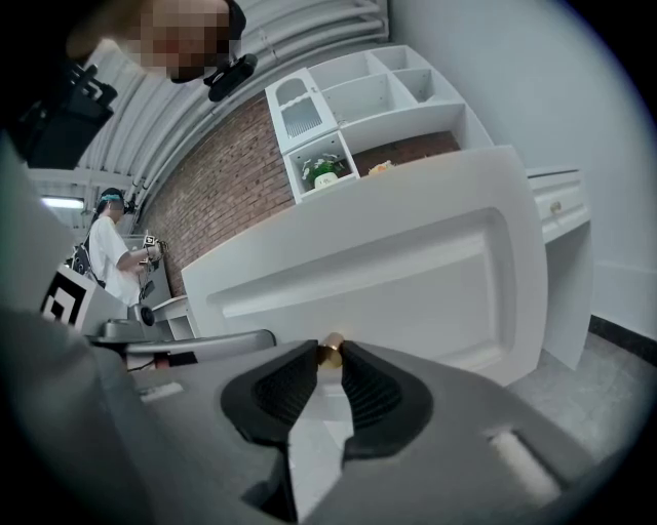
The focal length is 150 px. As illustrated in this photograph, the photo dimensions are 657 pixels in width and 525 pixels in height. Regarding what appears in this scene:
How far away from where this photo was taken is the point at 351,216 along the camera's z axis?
4.01 inches

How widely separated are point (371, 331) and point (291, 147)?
0.820m

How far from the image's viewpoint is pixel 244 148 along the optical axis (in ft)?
3.471

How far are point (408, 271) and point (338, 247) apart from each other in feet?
0.171

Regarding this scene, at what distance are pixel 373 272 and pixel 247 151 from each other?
1518 mm

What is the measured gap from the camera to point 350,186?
3.93 inches

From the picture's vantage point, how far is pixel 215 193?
45.75 inches

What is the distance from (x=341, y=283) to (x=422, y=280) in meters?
0.058

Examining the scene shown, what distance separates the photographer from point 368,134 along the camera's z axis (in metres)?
0.650

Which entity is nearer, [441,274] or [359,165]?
[441,274]

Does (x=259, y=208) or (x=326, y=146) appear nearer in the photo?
(x=326, y=146)

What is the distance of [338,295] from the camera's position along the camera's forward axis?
114mm

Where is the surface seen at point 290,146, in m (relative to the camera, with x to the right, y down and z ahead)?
(-0.186, -0.558, 0.625)

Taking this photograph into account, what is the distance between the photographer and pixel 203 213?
1215 millimetres

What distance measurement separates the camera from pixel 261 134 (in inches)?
39.93

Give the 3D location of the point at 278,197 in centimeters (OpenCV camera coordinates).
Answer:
(-35.3, -46.3, 101.4)

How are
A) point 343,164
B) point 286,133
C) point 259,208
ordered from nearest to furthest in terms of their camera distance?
point 286,133, point 343,164, point 259,208

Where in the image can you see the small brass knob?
(332, 351)
